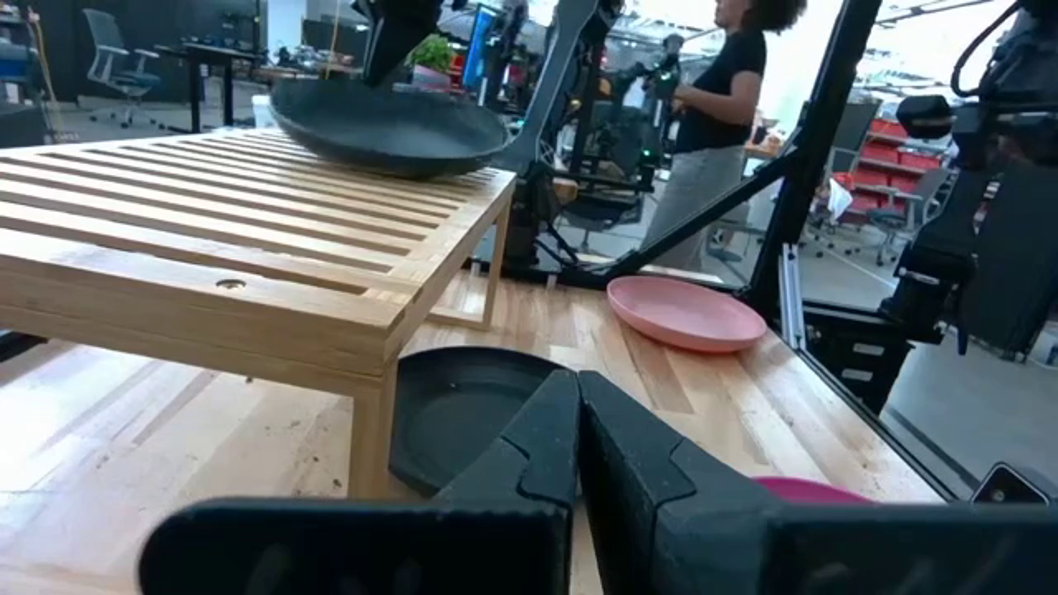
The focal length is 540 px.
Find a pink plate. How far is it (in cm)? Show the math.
Location: (685, 314)
Opposite edges: (608, 296), (762, 334)
Span in the image = sqrt((762 - 608)**2 + (334 - 296)**2) = 159 px
Actual span ~ 19.7 cm
Distance = focal length * actual span / span in the image = 540 * 19.7 / 159 = 66.9 cm
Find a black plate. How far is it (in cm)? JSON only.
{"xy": [399, 133], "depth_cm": 50.0}
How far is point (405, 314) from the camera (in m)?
0.18
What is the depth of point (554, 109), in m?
0.71
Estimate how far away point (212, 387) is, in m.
0.40
